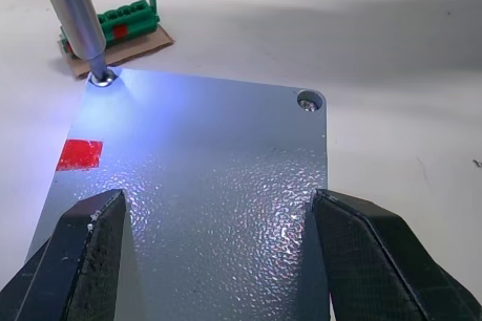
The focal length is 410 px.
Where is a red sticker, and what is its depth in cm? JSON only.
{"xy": [80, 154], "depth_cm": 11.2}
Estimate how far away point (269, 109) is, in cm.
11.9
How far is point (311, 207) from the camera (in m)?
0.101
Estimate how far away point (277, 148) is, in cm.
11.2
